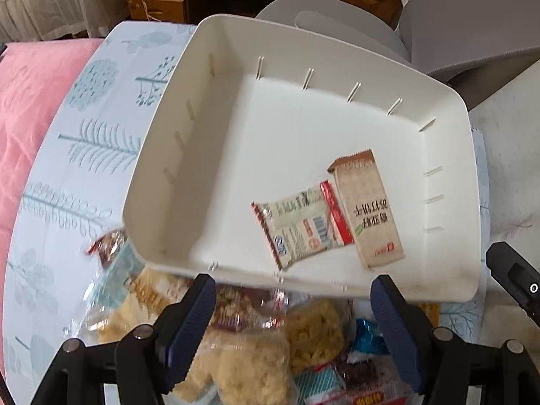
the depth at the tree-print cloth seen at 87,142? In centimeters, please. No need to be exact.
25 cm

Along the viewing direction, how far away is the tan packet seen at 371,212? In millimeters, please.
285 mm

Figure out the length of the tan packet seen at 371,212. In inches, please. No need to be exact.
5 in

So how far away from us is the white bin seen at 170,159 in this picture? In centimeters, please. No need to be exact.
24 cm

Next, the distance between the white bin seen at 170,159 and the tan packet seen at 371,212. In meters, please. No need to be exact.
0.21 m

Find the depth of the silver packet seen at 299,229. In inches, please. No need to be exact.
11 in

